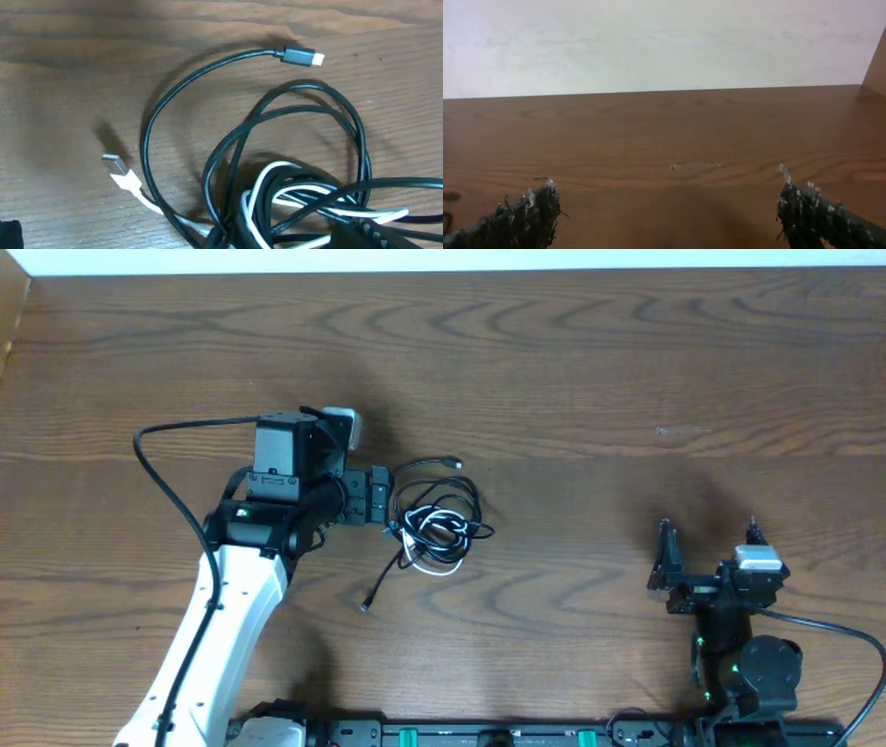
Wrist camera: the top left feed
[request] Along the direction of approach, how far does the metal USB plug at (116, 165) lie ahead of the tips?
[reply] 9.4 cm from the fingertips.
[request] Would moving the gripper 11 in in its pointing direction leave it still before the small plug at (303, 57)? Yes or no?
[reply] no
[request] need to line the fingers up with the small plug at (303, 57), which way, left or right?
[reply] It's right for the small plug at (303, 57).
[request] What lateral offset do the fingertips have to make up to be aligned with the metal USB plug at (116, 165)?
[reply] Approximately 3.2 cm left.
